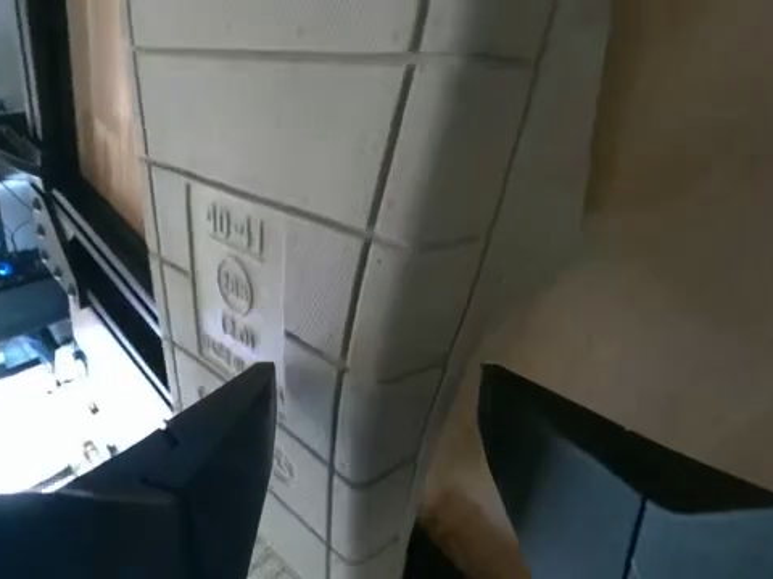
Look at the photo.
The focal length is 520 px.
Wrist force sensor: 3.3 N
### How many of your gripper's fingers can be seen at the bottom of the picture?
Two fingers

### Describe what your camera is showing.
A pale grey item that looks like the grooved sole of a sandal or slide, with raised markings on it, is seen close up above dark gripper fingers, with a brown surface on the right and a brightly lit area on the left.

### I'm teleoperating. How do I nudge the gripper in its own frame to get to the light grey slide at (342, 274) in cm? No need to be exact.
1 centimetre to the left, 3 centimetres up, 1 centimetre back.

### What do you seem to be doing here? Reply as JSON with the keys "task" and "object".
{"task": "grasping or handling footwear", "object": "pale grey sandal or slide"}

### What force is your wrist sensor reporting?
My wrist sensor is reporting a force of 3.3 N.

